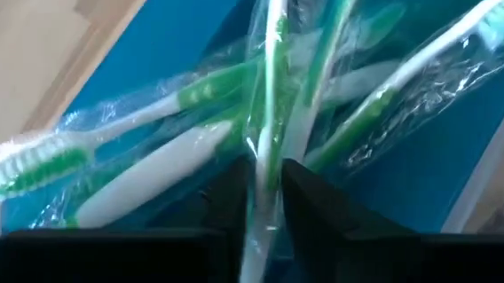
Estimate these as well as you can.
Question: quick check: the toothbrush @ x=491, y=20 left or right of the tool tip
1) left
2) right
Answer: 2)

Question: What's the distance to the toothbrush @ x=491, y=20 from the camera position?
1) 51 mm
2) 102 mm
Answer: 2)

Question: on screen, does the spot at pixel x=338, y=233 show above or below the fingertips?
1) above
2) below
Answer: 2)

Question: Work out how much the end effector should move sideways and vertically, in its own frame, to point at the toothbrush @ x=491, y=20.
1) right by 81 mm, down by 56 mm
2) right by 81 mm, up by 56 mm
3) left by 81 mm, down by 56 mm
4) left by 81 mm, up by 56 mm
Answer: 2)

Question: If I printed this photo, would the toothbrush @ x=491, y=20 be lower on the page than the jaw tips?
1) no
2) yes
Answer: 1)

